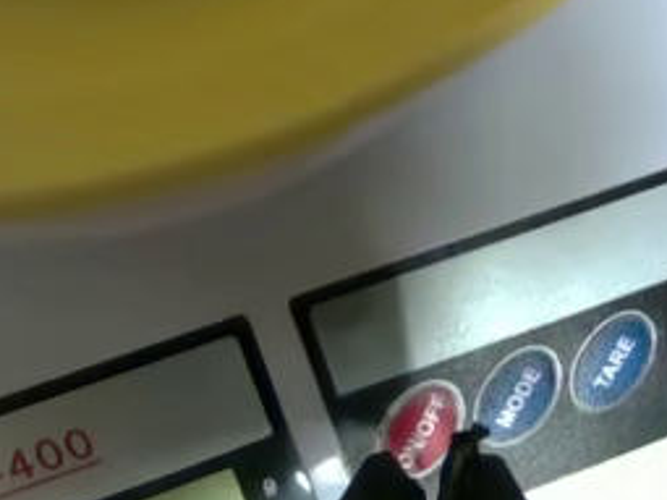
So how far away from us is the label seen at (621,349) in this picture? approximately 11.9 cm
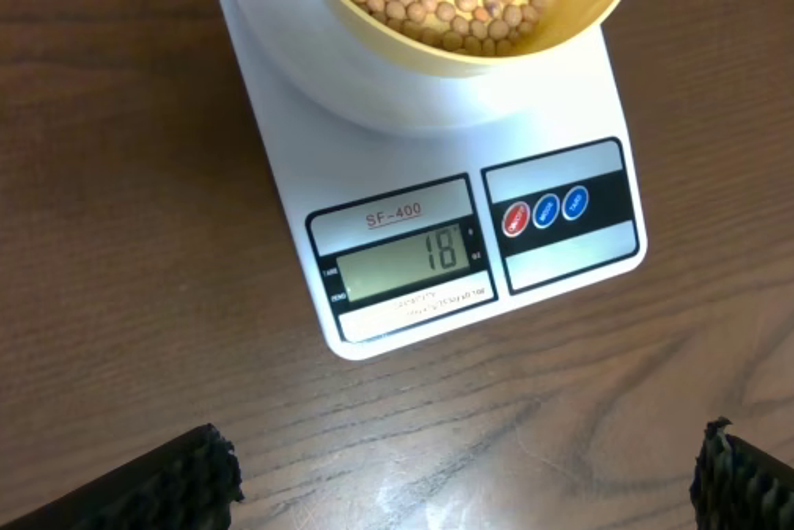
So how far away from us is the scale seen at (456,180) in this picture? approximately 20.9 cm
